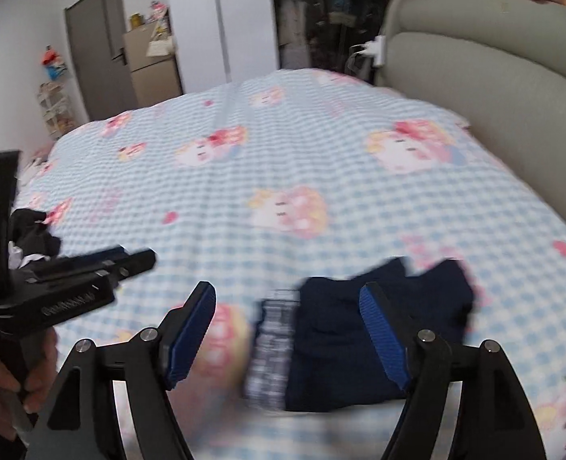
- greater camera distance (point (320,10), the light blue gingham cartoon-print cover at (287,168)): Point (320,10).
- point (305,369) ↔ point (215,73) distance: 81.9 inches.
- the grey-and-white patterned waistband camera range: 9.0 inches.
